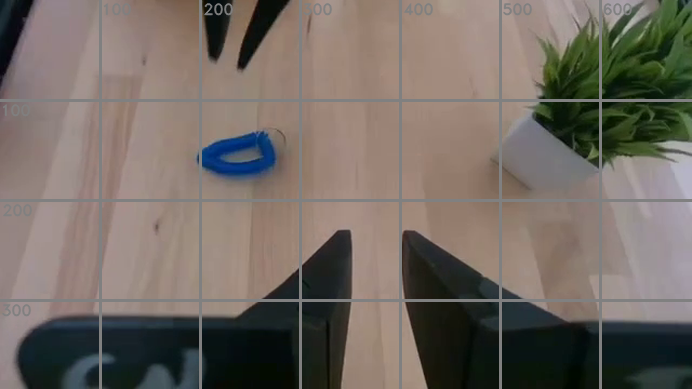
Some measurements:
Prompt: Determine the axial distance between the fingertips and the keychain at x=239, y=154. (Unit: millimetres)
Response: Depth-wise, along the approach, the keychain at x=239, y=154 lies in front of the fingers by 174 mm.

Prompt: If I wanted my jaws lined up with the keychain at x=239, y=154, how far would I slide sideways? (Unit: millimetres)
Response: The left/right displacement of the keychain at x=239, y=154 relative to the tool tip is 94 mm left.

